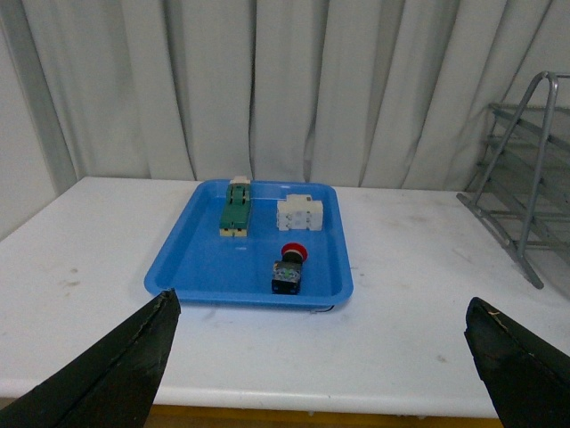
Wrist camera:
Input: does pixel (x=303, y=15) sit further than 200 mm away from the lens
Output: Yes.
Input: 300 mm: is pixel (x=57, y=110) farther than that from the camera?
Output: Yes.
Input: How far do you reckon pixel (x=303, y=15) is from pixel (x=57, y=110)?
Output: 479 mm.
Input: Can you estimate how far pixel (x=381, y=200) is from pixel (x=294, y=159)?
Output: 193 mm.
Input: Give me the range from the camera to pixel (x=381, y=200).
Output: 710 mm.
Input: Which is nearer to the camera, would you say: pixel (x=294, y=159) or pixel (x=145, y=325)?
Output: Pixel (x=145, y=325).
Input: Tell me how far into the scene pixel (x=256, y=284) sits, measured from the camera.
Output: 485 mm.
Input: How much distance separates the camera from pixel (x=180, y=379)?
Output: 360 mm.
